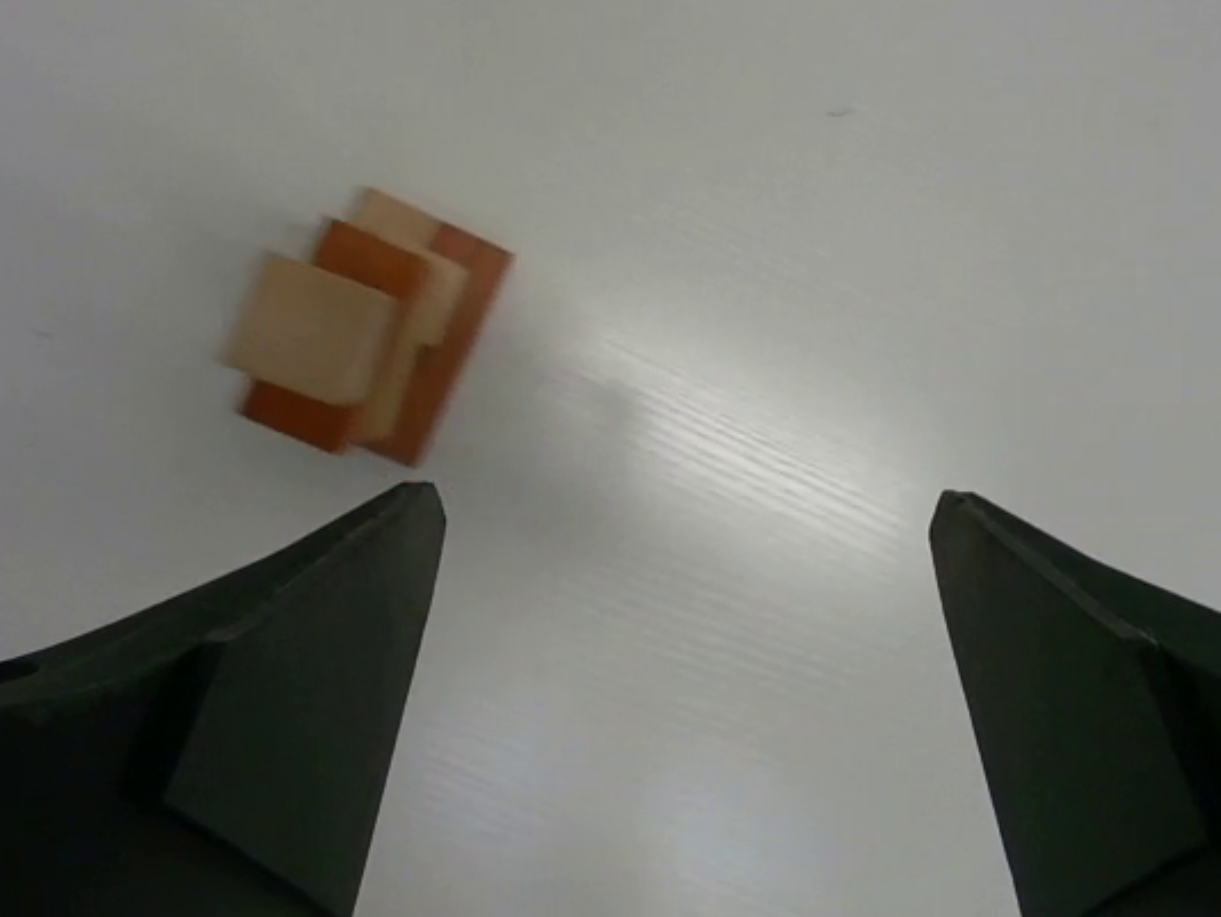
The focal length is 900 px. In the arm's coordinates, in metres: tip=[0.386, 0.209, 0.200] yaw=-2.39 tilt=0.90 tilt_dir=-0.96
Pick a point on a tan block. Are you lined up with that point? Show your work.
Tan block: pixel (309, 335)
Going straight down, the gripper lands at: (593, 449)
Offset right in the picture: about -0.077 m
Offset up in the picture: about 0.035 m
Picture right, in the arm's axes = (cos(yaw), sin(yaw)) = (cos(-2.39), sin(-2.39)) = (-0.731, -0.683)
Picture up, in the arm's axes = (-sin(yaw), cos(yaw)) = (0.683, -0.731)
Move = offset right * picture right + offset up * picture up = -0.077 * (-0.731, -0.683) + 0.035 * (0.683, -0.731) = (0.080, 0.027) m
Goal = tip + move = (0.386, 0.209) + (0.080, 0.027) = (0.466, 0.236) m
Length of the move = sqrt(0.080^2 + 0.027^2) = 0.084 m
Lined up (within 0.02 m)? 0.084 >= 0.02, so no
